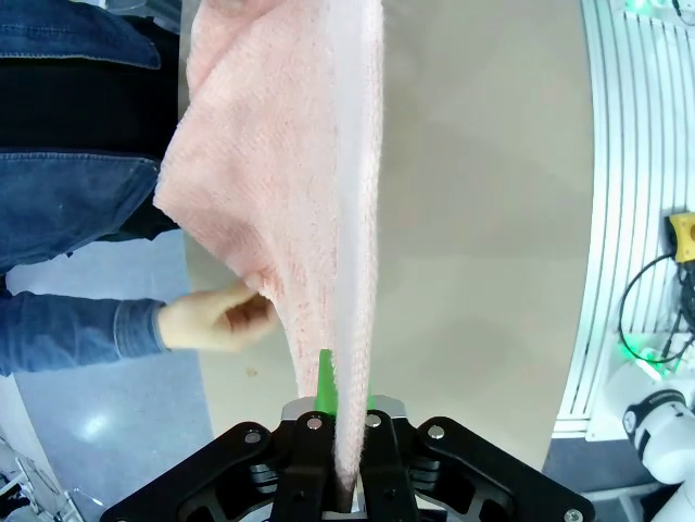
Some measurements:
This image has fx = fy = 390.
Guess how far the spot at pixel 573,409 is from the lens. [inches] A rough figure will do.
26 inches, roughly.
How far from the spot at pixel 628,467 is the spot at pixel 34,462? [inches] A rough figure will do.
They're about 188 inches apart.
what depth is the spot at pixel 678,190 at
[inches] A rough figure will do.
Approximately 21 inches.
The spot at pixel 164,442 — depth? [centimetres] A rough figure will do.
197 centimetres.
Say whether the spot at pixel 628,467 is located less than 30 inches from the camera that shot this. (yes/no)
no
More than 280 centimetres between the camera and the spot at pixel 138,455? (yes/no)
no
